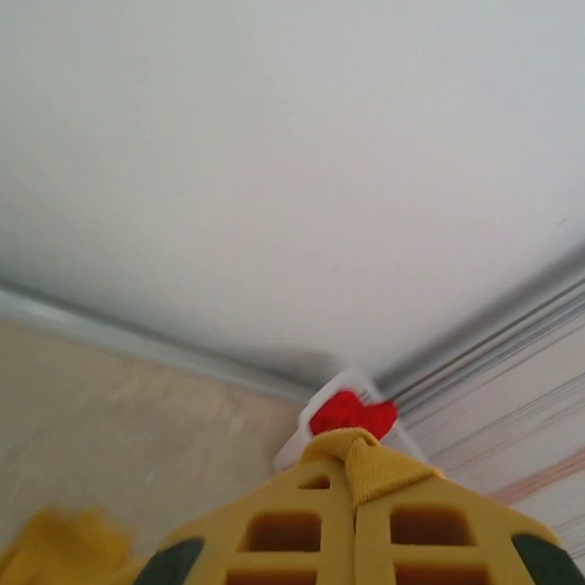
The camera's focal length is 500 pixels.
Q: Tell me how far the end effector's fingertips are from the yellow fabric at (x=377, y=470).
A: 1.4 cm
